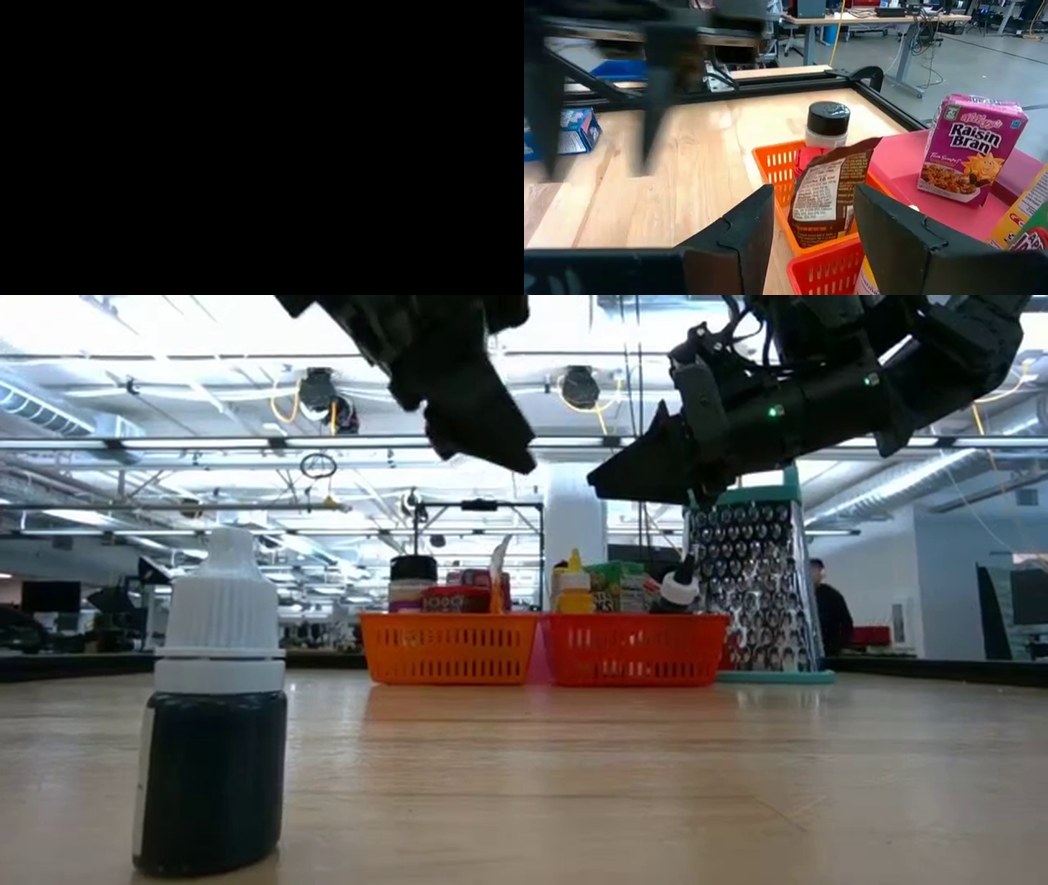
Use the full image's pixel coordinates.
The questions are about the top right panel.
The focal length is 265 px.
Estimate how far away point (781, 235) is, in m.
0.28
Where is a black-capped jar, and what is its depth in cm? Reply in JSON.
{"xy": [827, 123], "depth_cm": 26.7}
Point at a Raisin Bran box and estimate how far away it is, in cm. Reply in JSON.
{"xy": [970, 147], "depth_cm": 28.7}
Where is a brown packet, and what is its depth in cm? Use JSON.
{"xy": [829, 196], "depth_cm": 23.0}
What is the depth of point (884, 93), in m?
2.83
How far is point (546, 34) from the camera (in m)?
0.14
